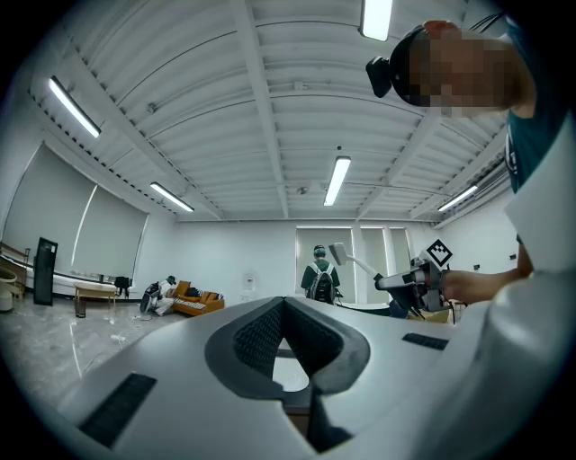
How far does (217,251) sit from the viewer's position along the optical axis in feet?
12.25

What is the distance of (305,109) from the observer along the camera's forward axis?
123.7cm

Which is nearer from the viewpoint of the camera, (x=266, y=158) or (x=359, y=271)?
(x=266, y=158)

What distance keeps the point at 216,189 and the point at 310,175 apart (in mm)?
2034

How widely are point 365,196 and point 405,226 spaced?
234.8cm

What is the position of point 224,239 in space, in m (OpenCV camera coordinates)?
(-1.813, 0.295, 3.843)

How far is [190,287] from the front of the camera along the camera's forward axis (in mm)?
3326

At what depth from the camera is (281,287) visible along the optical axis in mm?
3302

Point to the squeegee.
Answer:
[346,257]

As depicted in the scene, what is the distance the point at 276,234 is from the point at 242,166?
2112 millimetres

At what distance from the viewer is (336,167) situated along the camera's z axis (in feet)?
5.54

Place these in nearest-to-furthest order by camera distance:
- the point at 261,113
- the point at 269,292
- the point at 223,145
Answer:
the point at 261,113
the point at 223,145
the point at 269,292

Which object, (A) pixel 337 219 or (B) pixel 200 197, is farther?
(A) pixel 337 219

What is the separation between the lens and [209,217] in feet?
13.01

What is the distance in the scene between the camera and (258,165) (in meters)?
2.15

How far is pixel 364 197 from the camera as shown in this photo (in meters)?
2.93

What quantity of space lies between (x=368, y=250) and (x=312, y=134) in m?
3.46

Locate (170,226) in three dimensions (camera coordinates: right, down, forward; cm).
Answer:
(-402.2, -9.6, 392.4)
